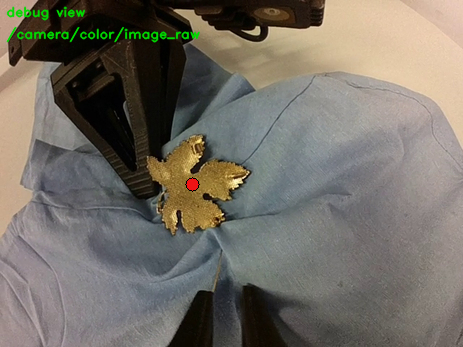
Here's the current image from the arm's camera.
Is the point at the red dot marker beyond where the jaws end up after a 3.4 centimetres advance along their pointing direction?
yes

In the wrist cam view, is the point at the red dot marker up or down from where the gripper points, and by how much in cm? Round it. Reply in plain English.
For the arm to point straight at the point at the red dot marker, its up/down shift in the gripper's own frame is 3 centimetres up.

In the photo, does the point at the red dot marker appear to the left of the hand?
yes

